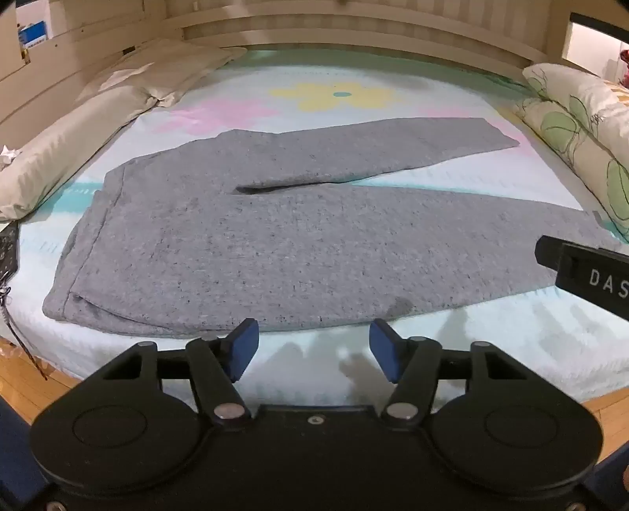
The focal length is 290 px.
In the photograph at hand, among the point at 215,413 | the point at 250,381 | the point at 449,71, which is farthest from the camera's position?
the point at 449,71

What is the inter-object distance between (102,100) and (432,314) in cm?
85.5

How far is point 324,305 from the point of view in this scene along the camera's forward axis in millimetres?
264

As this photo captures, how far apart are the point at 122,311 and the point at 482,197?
48.7 cm

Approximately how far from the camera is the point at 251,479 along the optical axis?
0.133 feet

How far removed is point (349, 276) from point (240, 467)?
249mm

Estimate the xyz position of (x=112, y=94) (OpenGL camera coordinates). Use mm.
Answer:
(-561, 447, -547)

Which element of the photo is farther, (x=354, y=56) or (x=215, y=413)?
(x=354, y=56)

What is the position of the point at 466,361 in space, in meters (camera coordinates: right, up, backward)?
(0.049, -0.034, -0.085)

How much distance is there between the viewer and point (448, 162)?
1.530ft

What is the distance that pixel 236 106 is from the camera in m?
0.628

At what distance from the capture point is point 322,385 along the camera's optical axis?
219mm

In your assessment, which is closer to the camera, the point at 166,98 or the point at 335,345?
the point at 335,345

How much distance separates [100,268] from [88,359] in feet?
0.334

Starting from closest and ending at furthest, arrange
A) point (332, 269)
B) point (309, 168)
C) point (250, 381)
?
point (250, 381) → point (332, 269) → point (309, 168)

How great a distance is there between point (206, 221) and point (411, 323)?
24.9cm

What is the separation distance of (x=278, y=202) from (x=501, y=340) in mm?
299

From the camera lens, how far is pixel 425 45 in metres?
1.028

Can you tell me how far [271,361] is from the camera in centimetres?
23.2

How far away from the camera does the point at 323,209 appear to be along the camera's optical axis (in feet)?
1.163

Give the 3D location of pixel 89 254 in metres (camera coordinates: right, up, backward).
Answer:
(-0.271, 0.005, -0.267)

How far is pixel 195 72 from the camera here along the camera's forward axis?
83.2cm
